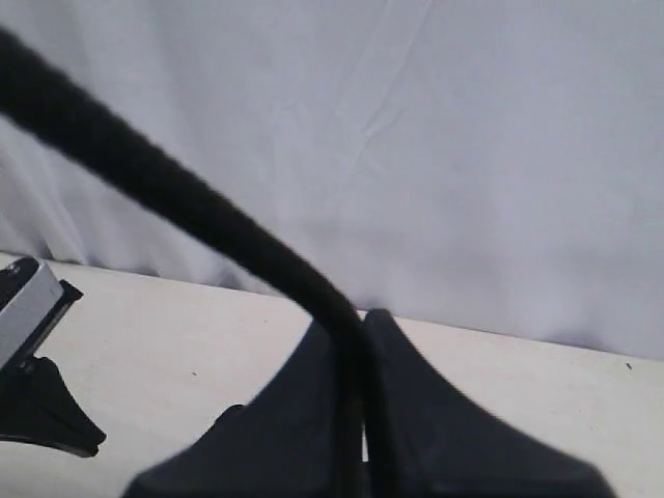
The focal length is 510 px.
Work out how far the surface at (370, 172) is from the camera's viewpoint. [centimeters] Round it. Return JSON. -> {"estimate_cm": 51}
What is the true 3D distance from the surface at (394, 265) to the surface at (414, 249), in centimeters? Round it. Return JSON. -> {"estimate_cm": 3}
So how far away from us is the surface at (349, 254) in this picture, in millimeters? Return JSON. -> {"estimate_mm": 580}
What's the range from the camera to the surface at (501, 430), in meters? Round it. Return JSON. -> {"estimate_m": 0.07}
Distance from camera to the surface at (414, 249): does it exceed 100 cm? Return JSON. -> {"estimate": false}
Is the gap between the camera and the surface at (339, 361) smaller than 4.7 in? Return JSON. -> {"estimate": true}
